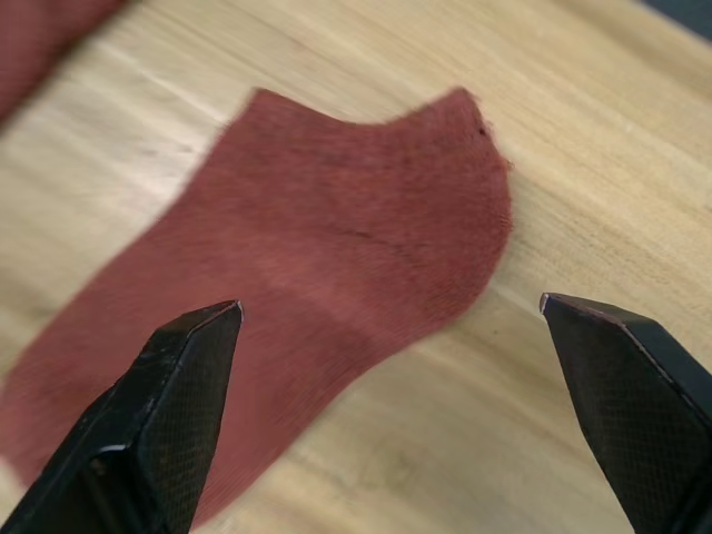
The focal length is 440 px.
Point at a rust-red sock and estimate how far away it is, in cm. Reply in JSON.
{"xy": [302, 277], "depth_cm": 13.7}
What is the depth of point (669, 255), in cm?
14.3
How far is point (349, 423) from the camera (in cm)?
14.4
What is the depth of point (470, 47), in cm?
14.1
